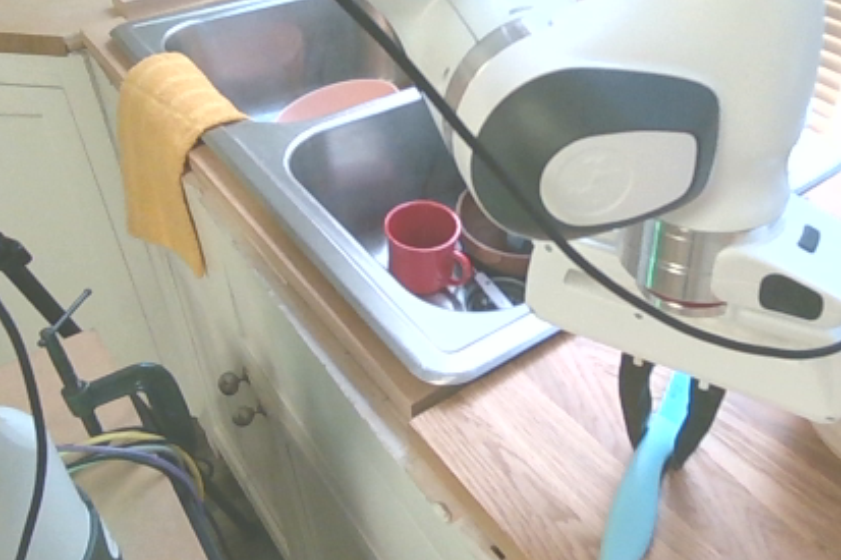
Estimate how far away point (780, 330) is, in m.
0.427
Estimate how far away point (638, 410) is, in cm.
52.5
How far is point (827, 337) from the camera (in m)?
0.404
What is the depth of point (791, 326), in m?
0.411
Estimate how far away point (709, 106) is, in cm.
33.7
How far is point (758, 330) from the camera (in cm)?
43.8
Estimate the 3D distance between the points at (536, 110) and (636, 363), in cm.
23.9
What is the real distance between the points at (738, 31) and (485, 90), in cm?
10.8
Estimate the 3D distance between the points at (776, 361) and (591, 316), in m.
0.110
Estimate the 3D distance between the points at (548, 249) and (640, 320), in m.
0.068
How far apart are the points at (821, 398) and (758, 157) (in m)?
0.152
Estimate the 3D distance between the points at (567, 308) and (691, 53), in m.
0.211
